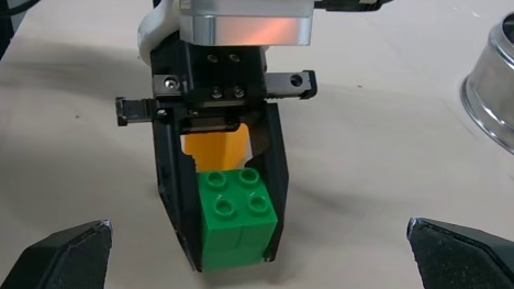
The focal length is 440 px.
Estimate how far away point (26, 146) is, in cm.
27.3
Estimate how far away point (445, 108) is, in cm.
36.0
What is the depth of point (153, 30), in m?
0.186
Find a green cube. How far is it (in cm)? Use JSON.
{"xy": [238, 222], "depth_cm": 18.4}
